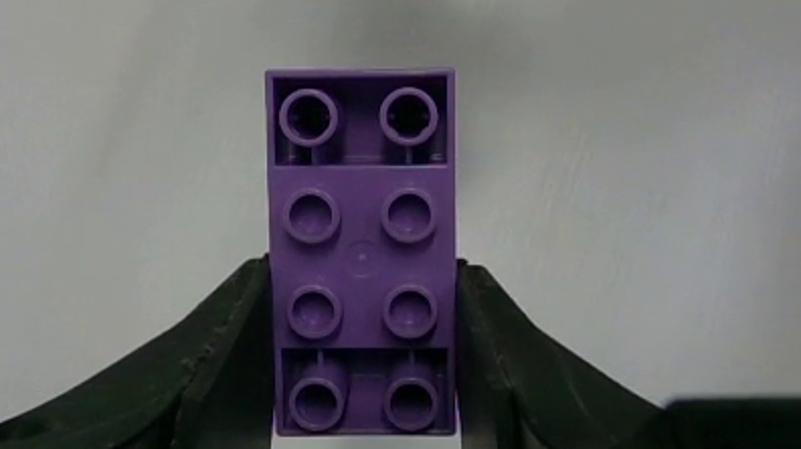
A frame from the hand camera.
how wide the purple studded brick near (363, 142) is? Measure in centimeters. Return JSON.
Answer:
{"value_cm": 3.0}
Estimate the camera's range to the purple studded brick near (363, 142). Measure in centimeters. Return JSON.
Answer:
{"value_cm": 13.3}
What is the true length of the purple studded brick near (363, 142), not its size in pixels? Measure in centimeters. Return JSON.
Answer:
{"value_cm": 6.1}
